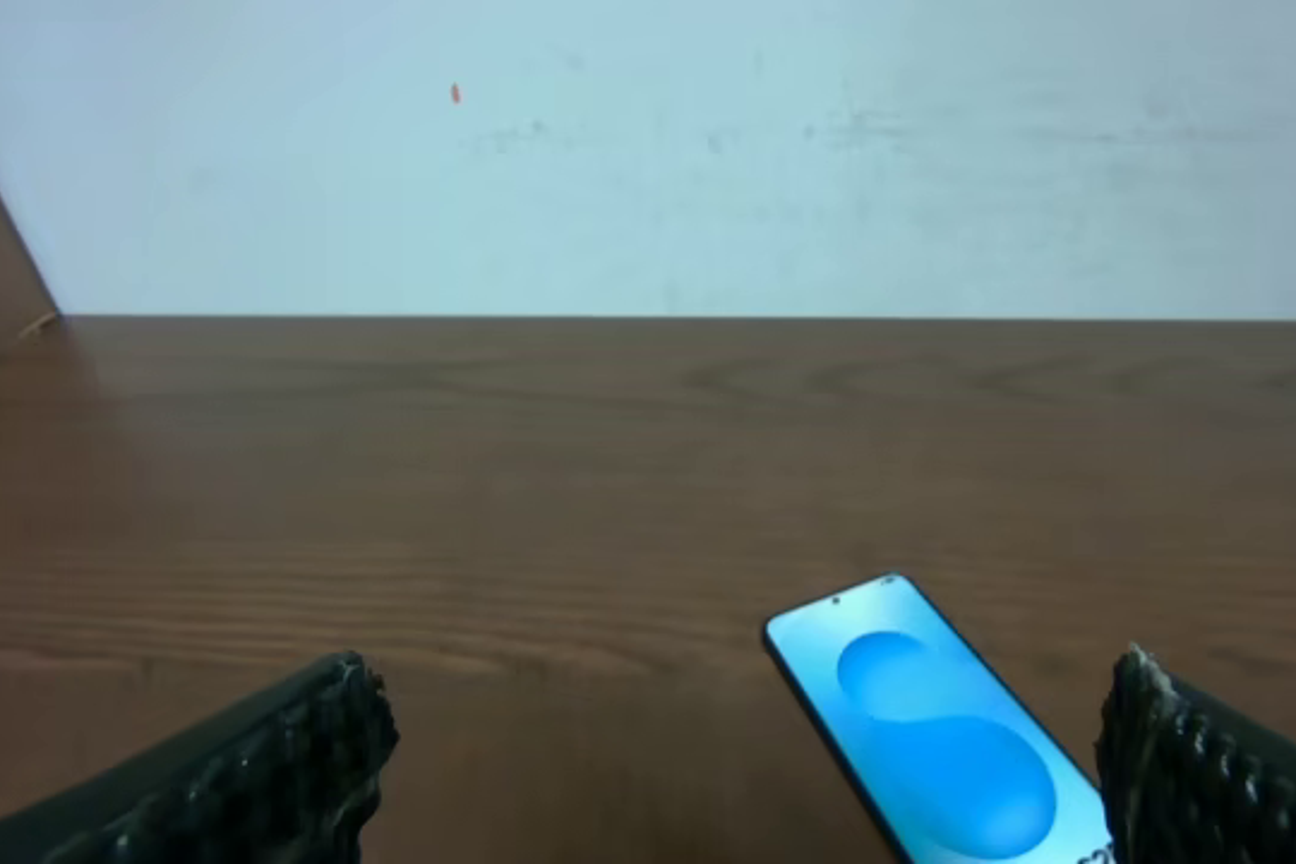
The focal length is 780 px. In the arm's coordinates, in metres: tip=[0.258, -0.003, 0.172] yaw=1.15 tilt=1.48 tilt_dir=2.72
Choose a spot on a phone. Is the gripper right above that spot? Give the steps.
Phone: at (978, 793)
Where the gripper would land: below the picture
Error right in the picture ≈ 0.079 m
Error up in the picture ≈ 0.101 m
Picture right, in the arm's axes = (cos(yaw), sin(yaw)) = (cos(1.15), sin(1.15)) = (0.408, 0.913)
Picture up, in the arm's axes = (-sin(yaw), cos(yaw)) = (-0.913, 0.408)
Move = error right × picture right + error up × picture up = 0.079 × (0.408, 0.913) + 0.101 × (-0.913, 0.408) = (-0.060, 0.113) m
Target = tip + move = (0.258, -0.003) + (-0.060, 0.113) = (0.198, 0.110) m
Length of the move = √((-0.060)² + 0.113²) = 0.128 m
Lined up (within 0.02 m)? 0.128 ≥ 0.02, so no
